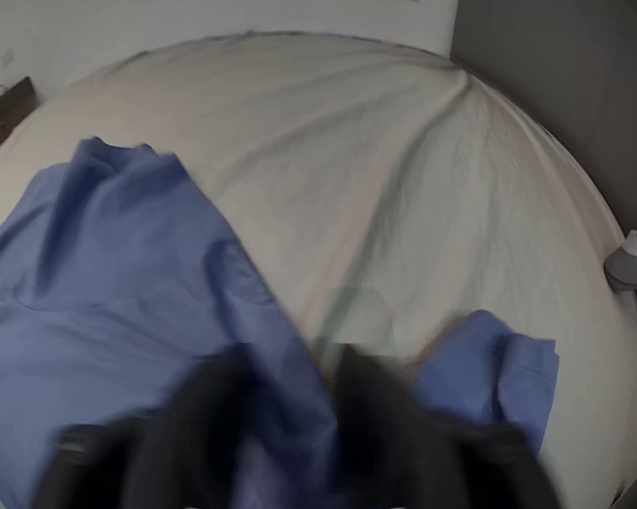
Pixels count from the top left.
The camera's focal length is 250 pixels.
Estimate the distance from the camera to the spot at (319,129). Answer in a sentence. The spot at (319,129) appears at a camera distance of 22.8 centimetres.
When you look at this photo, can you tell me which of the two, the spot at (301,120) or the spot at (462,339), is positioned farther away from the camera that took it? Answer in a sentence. Depth comparison of the spot at (301,120) and the spot at (462,339): the farther is the spot at (301,120).
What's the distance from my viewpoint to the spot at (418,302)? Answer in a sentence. Along the camera's viewing axis, the spot at (418,302) is 13.7 centimetres out.
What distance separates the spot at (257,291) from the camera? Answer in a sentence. From the viewpoint of this photo, the spot at (257,291) is 13.3 centimetres away.
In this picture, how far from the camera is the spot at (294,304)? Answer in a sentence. From the viewpoint of this photo, the spot at (294,304) is 13.2 centimetres away.
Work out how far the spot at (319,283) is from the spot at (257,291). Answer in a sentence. From the spot at (319,283) to the spot at (257,291) it is 3.6 centimetres.
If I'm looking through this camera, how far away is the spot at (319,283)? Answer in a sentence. The spot at (319,283) appears at a camera distance of 13.9 centimetres.
